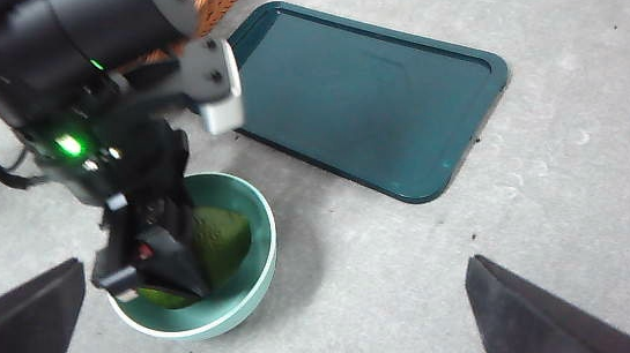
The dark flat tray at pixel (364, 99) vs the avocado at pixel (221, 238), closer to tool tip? The avocado
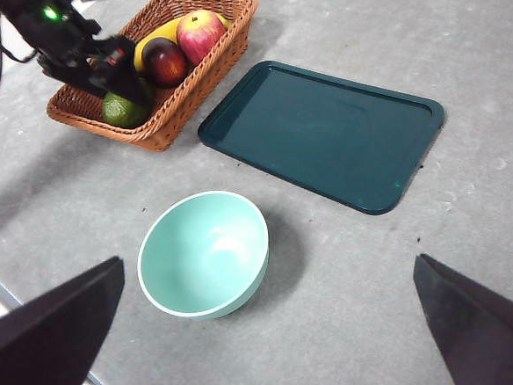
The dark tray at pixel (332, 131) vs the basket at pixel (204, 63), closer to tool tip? The dark tray
